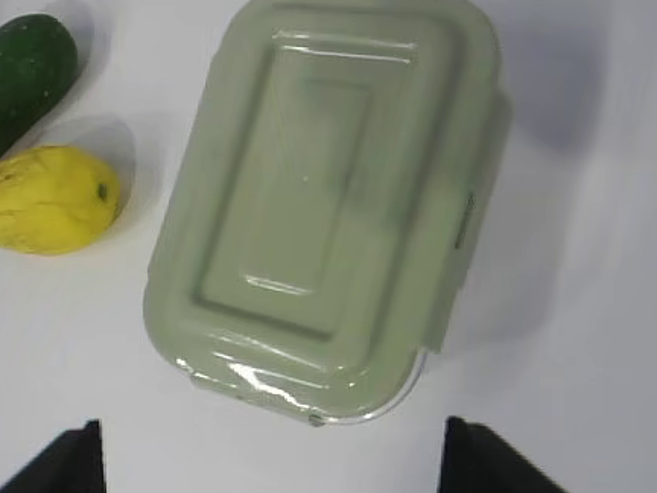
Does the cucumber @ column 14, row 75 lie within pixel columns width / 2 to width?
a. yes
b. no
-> b. no
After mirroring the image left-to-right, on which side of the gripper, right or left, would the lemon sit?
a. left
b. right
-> b. right
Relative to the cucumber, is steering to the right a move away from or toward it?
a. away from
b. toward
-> a. away from
